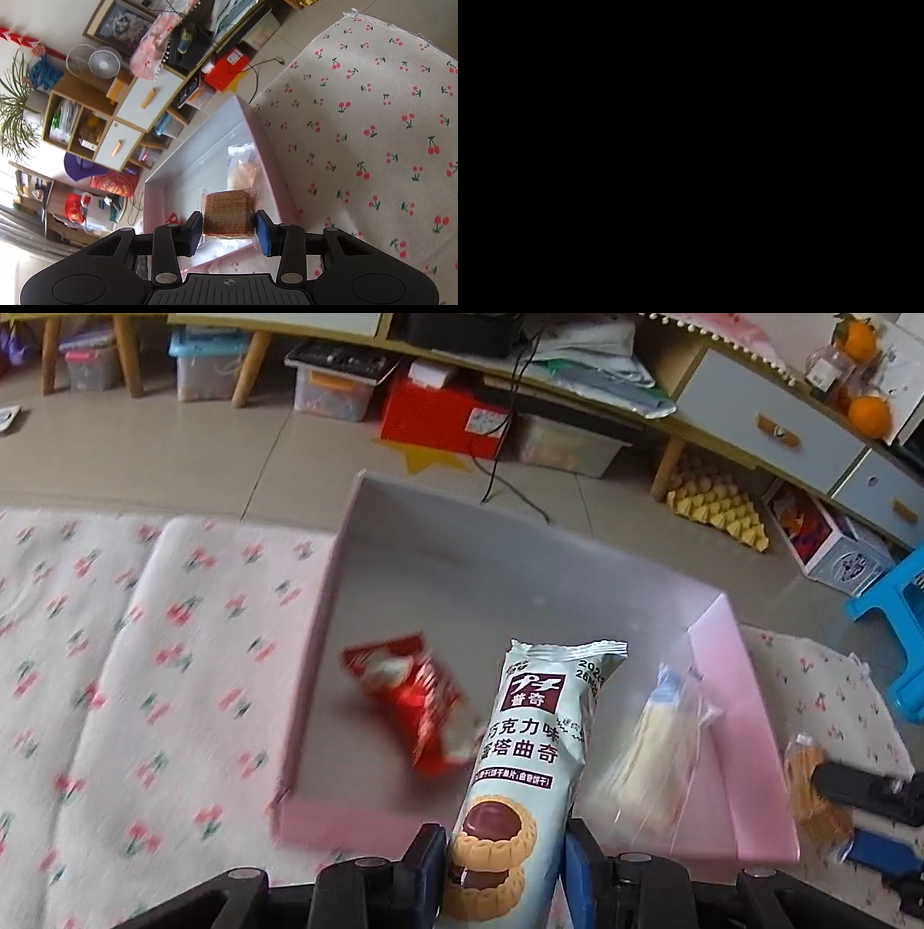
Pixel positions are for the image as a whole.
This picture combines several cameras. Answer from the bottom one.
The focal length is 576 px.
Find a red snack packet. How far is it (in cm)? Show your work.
Position in the image: (414, 710)
Endpoints: (385, 719), (449, 676)
Apparent size = √((449 − 385)² + (719 − 676)²) = 77 px
Physical size ≈ 3.5 cm
Distance = focal length × physical size ÷ apparent size = 576 × 3.5 ÷ 77 = 26.2 cm
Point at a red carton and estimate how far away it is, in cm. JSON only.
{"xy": [445, 417], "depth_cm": 93.3}
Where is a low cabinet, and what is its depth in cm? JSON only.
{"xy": [584, 332], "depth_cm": 86.3}
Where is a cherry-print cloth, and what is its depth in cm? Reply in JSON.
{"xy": [44, 718], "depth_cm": 19.9}
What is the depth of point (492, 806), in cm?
13.8
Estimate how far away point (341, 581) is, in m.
0.298
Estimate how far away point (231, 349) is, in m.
0.794
